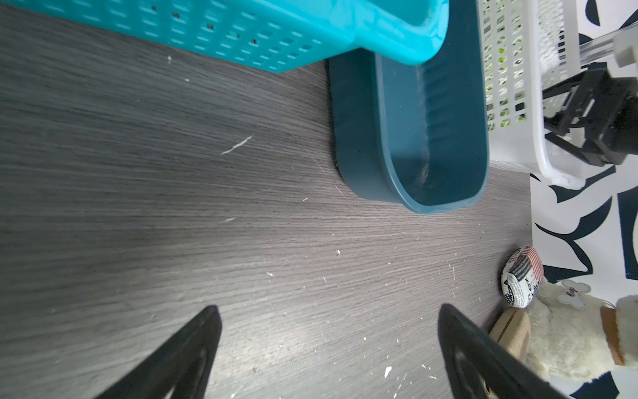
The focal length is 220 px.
Horizontally, the teal basket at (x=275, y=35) is offset from the gripper to the left.
To be level with the teal basket, the gripper must still advance 6.2 centimeters.
The TCP, moving up or down in the tool frame to center on the teal basket, needs to go 10.2 centimeters up.
